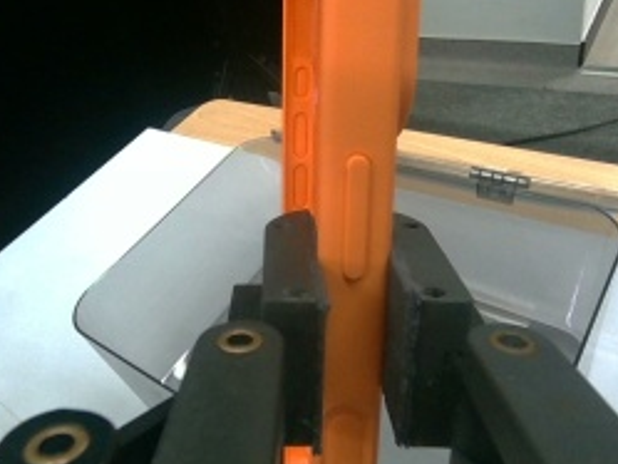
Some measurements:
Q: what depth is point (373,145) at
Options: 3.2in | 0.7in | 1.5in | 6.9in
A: 3.2in
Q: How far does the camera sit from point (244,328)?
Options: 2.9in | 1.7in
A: 2.9in
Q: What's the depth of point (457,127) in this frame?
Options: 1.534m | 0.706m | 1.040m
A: 1.534m
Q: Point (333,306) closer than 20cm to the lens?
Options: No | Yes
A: Yes
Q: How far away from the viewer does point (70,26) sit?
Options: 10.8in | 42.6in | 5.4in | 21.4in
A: 42.6in
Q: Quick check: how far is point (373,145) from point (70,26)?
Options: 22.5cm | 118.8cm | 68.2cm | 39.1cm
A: 118.8cm
